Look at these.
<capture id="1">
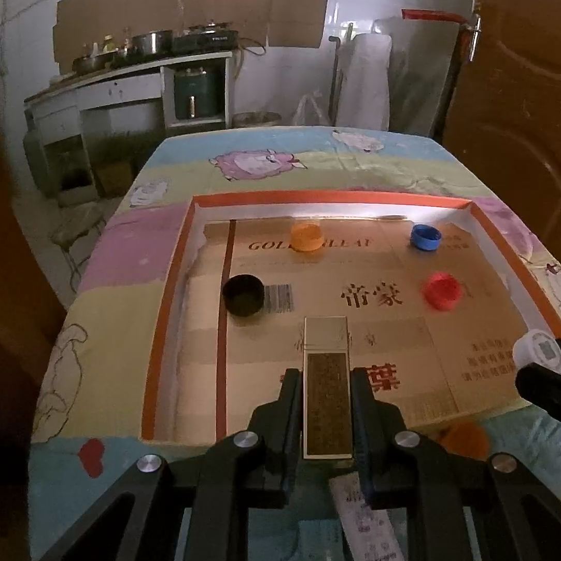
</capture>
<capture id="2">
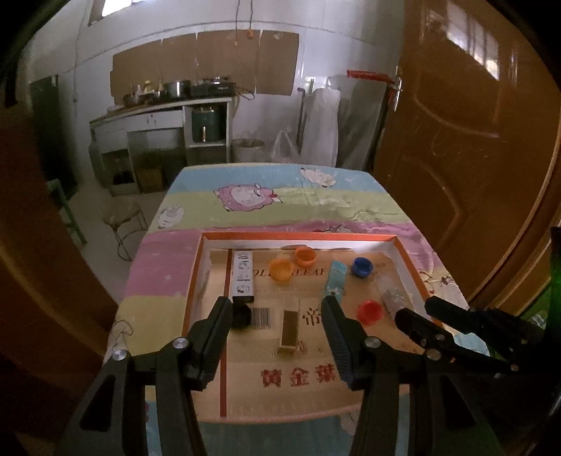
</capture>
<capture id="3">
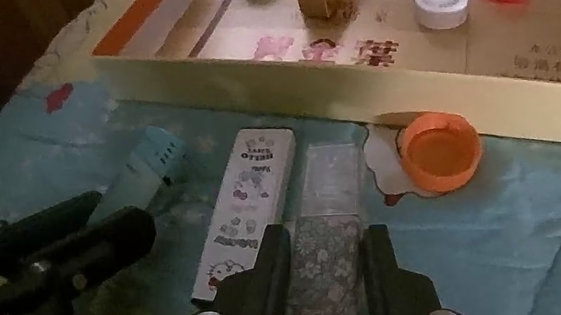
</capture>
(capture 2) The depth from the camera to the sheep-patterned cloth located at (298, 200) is 42cm.
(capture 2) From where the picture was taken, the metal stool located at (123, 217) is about 93cm away.
